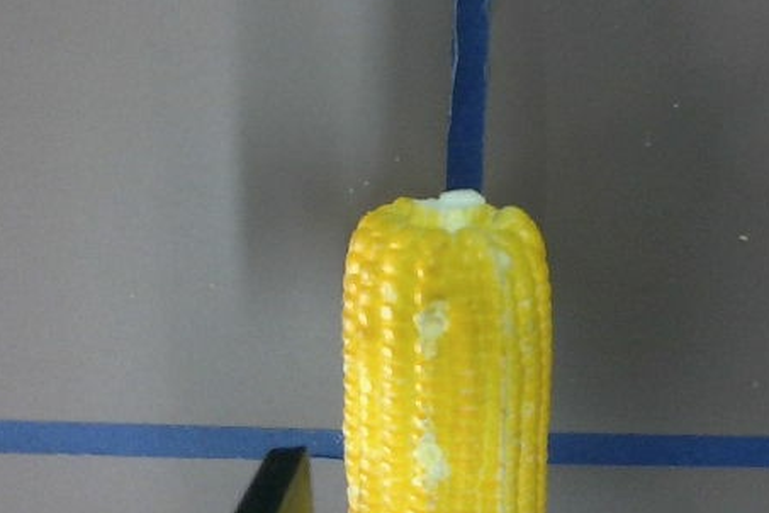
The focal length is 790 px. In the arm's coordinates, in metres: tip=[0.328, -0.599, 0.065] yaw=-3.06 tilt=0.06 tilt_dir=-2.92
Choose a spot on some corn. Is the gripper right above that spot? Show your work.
Corn: at (447, 289)
Where the gripper would land: (531, 414)
Error right in the picture ≈ -0.018 m
Error up in the picture ≈ 0.033 m
Picture right, in the arm's axes = (cos(yaw), sin(yaw)) = (cos(-3.06), sin(-3.06)) = (-0.997, -0.082)
Picture up, in the arm's axes = (-sin(yaw), cos(yaw)) = (0.082, -0.997)
Move = error right · picture right + error up · picture up = -0.018 · (-0.997, -0.082) + 0.033 · (0.082, -0.997) = (0.021, -0.031) m
Goal = tip + move = (0.328, -0.599) + (0.021, -0.031) = (0.349, -0.630) m
Distance to move = √(0.021² + (-0.031)²) = 0.037 m
Lined up (within 0.02 m)? 0.037 ≥ 0.02, so no
